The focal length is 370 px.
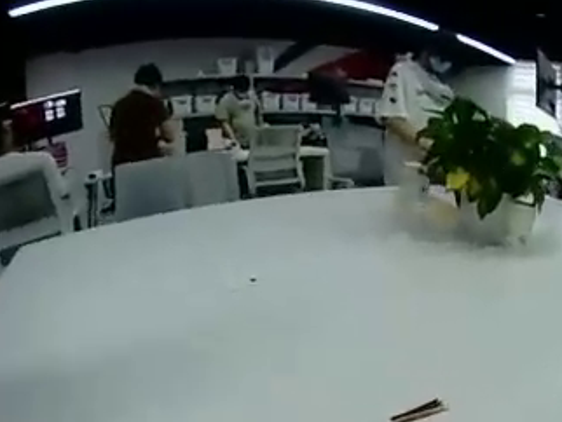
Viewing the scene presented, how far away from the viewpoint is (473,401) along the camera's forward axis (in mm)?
292

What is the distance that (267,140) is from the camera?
3138 millimetres

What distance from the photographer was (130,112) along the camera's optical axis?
2.34 metres

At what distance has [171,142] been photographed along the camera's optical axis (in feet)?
8.31

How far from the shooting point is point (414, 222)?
0.90 metres

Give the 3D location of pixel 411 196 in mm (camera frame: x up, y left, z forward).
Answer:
(49, -333, 920)

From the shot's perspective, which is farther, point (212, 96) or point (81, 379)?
point (212, 96)

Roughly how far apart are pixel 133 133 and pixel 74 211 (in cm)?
71.3

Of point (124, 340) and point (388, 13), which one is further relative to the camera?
point (388, 13)

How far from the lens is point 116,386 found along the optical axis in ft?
1.10

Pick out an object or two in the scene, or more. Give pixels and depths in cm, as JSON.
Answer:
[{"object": "potted plant", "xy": [494, 163], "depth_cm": 70.9}, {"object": "wide white worktop", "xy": [177, 328], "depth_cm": 45.1}]

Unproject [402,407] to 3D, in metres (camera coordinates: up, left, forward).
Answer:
(-0.180, -0.115, 0.297)

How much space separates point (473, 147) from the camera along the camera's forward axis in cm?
73.7

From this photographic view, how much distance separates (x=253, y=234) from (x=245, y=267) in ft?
0.67

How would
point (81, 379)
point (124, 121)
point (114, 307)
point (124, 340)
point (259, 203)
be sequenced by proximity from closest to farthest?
point (81, 379) → point (124, 340) → point (114, 307) → point (259, 203) → point (124, 121)

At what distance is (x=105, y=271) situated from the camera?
0.66m

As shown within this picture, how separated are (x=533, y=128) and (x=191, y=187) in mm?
1142

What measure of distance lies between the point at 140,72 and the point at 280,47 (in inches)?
155.09
